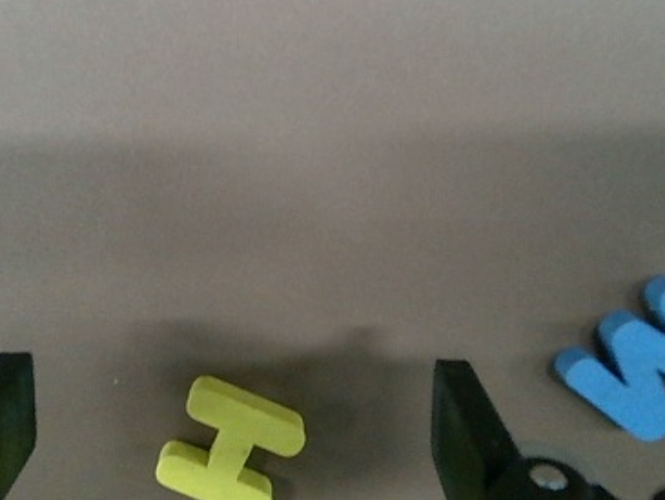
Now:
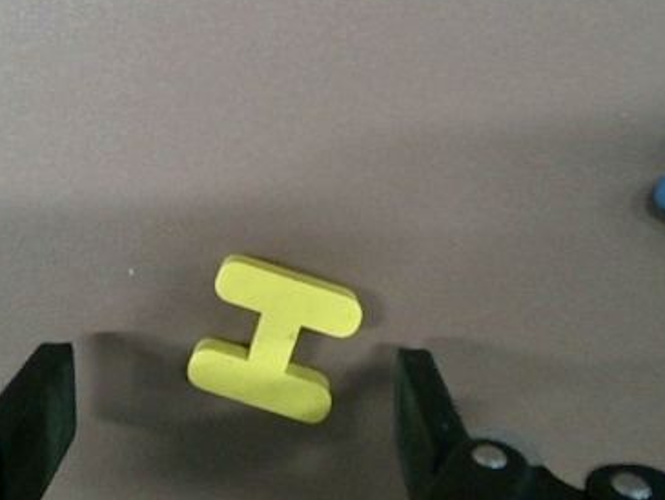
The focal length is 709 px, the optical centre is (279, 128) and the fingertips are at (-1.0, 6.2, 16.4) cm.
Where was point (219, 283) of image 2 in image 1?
[189, 404]
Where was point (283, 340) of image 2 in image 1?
[237, 454]
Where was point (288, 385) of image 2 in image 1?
[238, 491]
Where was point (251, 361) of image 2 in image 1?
[209, 468]
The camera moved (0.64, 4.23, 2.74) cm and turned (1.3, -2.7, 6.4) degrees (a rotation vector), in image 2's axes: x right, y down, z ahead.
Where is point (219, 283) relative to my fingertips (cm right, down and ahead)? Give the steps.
Match in image 1: (189, 404)
Lens distortion: small
Corrected for the turn = (189, 404) rotated by (-1.3, 2.7, -6.4) degrees = (254, 428)
Disparity in y = 428 - 283 = 145 px
Pixels from centre = 428 - 128 = 300 px
Depth = (focal length * move down - pixels from centre * move ahead) / disparity = (709 * 4.23 - 300 * 2.74) / 145 = (2999.07 - 822) / 145 = 2177.07 / 145 = 15.0 cm
Right of the camera = (x - centre x) * depth / focal length = (219 - 279) * 15.0 / 709 = -1.3 cm
Down from the camera = (y - centre y) * depth / focal length = (283 - 128) * 15.0 / 709 = 3.3 cm
From the fingertips = (right, down, depth) - fingertips = (-1.3, 3.3, 15.0) - (-1.0, 6.2, 16.4) = (-0.3, -2.9, -1.4) cm
Is that point where the fingertips would close? no
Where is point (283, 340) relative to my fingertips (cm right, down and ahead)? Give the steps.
Match in image 1: (237, 454)
Lens distortion: small
Corrected for the turn = (237, 454) rotated by (-1.3, 2.7, -6.4) degrees = (308, 474)
Disparity in y = 474 - 340 = 134 px
Pixels from centre = 474 - 128 = 346 px
Depth = (focal length * move down - pixels from centre * move ahead) / disparity = (709 * 4.23 - 346 * 2.74) / 134 = (2999.07 - 948.04) / 134 = 2051.03 / 134 = 15.3 cm
Right of the camera = (x - centre x) * depth / focal length = (283 - 279) * 15.3 / 709 = 0.1 cm
Down from the camera = (y - centre y) * depth / focal length = (340 - 128) * 15.3 / 709 = 4.6 cm
From the fingertips = (right, down, depth) - fingertips = (0.1, 4.6, 15.3) - (-1.0, 6.2, 16.4) = (1.1, -1.6, -1.1) cm
Is that point where the fingertips would close? maybe
